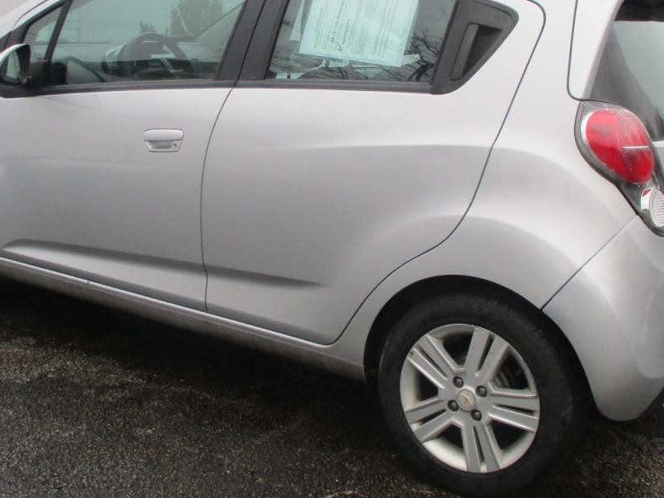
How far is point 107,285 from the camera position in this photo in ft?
12.3

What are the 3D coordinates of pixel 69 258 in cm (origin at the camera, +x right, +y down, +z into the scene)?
(-101, 4, 384)

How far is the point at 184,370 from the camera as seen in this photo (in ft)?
13.0

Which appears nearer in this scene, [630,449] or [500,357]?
[500,357]

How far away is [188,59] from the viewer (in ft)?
11.6

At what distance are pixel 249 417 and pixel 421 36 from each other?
4.83ft

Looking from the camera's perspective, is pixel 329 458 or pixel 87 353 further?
pixel 87 353

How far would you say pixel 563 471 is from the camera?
329 cm

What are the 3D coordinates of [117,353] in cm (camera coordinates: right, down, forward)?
(-88, 43, 411)

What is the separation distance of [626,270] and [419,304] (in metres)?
0.64

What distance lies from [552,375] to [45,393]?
6.25 ft

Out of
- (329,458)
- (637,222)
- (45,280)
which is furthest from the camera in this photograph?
(45,280)

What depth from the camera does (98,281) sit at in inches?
148

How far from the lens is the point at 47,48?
387 cm

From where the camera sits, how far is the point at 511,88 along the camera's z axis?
2878 mm

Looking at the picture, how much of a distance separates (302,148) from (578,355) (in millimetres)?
1077

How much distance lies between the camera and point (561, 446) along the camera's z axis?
9.46 feet

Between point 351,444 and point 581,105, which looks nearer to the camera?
point 581,105

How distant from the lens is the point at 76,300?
15.0 feet

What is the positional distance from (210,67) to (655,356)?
1768 mm

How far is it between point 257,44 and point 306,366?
1.31 meters

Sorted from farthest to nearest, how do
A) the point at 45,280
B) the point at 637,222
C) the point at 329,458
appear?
the point at 45,280 → the point at 329,458 → the point at 637,222

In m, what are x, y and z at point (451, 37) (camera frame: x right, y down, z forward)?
(0.37, -0.66, 3.02)
